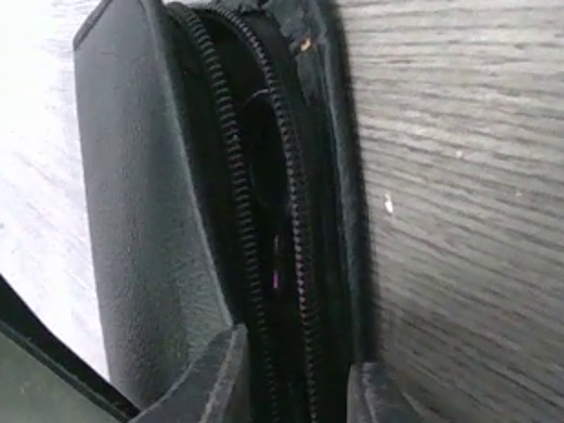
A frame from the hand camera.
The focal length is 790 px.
**Question:** What's the range from the camera to point (283, 42)? Give it in inches. Tell me briefly.
**Answer:** About 6.3 inches.

**Question:** What's the range from the camera to point (163, 230)? Give it in inches. Tell me briefly.
**Answer:** About 6.6 inches.

**Question:** What's the range from the camera to point (240, 148)? Give it in inches. Tell me briefly.
**Answer:** About 6.1 inches.

**Question:** What's the range from the camera to point (198, 203)? Give it in inches. Tell me briefly.
**Answer:** About 5.9 inches.

**Question:** What's the range from the camera to point (137, 301)? Give it in inches. Tell me briefly.
**Answer:** About 7.7 inches.

**Question:** What's the range from the camera to point (167, 321)? Give it in inches. Tell me briefly.
**Answer:** About 7.0 inches.

**Question:** how far away is point (283, 42) from point (137, 301)
Give it in inches. Tell me briefly.
**Answer:** Just about 2.9 inches.

